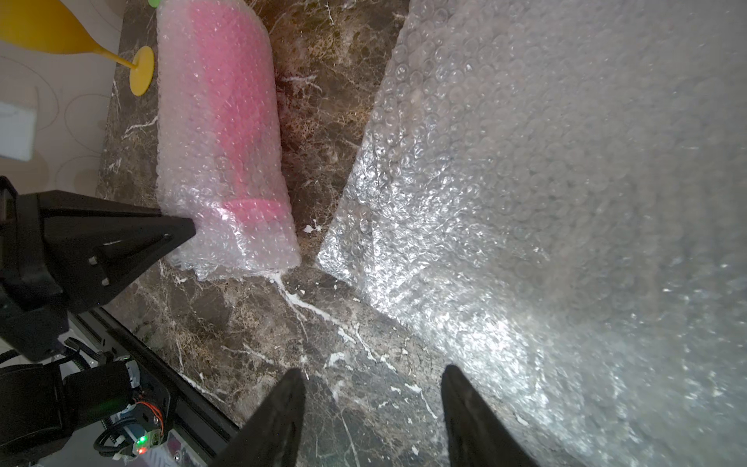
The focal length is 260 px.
How should the gripper move laterally to back off from the bubble wrap tube: to the right or to the left?
right

gripper goes 13 centimeters forward, fingertips short of the bubble wrap tube? (Y/N)
Y

